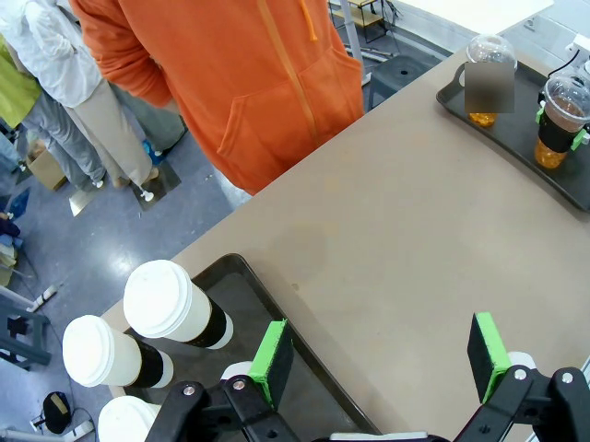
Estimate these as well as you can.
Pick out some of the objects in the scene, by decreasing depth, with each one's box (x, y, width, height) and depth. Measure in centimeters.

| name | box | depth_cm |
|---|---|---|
| cardboard box | [27, 149, 39, 42] | 204.6 |
| dark gray stool | [369, 55, 59, 55] | 144.7 |
| black tray | [436, 63, 154, 149] | 52.9 |
| clear plastic cup | [466, 34, 52, 93] | 44.1 |
| black tray | [124, 254, 254, 186] | 40.5 |
| clear plastic cup | [535, 73, 55, 96] | 34.6 |
| white paper cup | [124, 260, 109, 89] | 33.6 |
| white paper cup | [63, 315, 110, 73] | 32.0 |
| white paper cup | [98, 396, 63, 46] | 28.2 |

